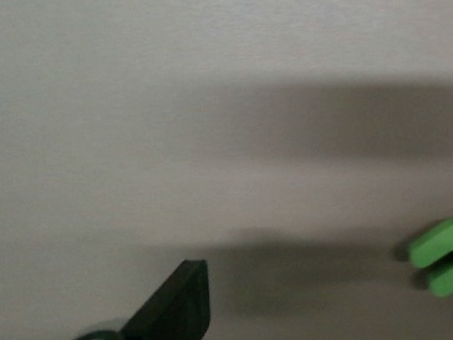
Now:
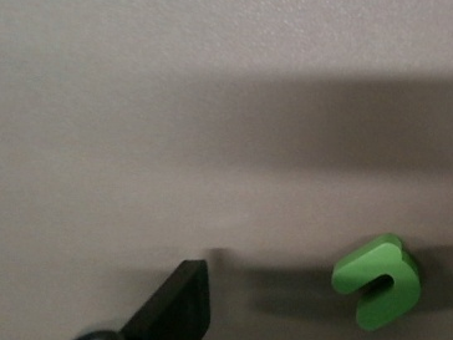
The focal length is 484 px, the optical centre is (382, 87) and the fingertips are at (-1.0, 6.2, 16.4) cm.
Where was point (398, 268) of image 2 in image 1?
out of view
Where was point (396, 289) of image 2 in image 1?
out of view
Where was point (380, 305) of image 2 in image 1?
[449, 276]
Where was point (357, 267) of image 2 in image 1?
[432, 245]
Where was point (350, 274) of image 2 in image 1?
[426, 251]
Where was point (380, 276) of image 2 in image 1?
[449, 252]
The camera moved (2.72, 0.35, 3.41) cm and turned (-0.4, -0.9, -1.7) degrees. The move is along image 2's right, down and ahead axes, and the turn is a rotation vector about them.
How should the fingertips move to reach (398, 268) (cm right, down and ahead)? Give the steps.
Same point in image 1: out of view, so can't triangulate
Estimated depth ≈ 14.9 cm
Right of the camera = (x - centre x) * depth / focal length = (398 - 382) * 14.9 / 484 = 0.5 cm
Down from the camera = (y - centre y) * depth / focal length = (268 - 87) * 14.9 / 484 = 5.6 cm
Offset = (right, down, depth) - fingertips = (0.5, 5.6, 14.9) - (-1.0, 6.2, 16.4) = (1.5, -0.6, -1.5) cm
Would closing now pinch that exact spot? yes
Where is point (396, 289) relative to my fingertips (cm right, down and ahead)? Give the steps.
Same point in image 1: out of view, so can't triangulate
Estimated depth ≈ 15.0 cm
Right of the camera = (x - centre x) * depth / focal length = (396 - 382) * 15.0 / 484 = 0.4 cm
Down from the camera = (y - centre y) * depth / focal length = (289 - 87) * 15.0 / 484 = 6.3 cm
Offset = (right, down, depth) - fingertips = (0.4, 6.3, 15.0) - (-1.0, 6.2, 16.4) = (1.4, 0.1, -1.4) cm
Would closing now pinch that exact spot? yes
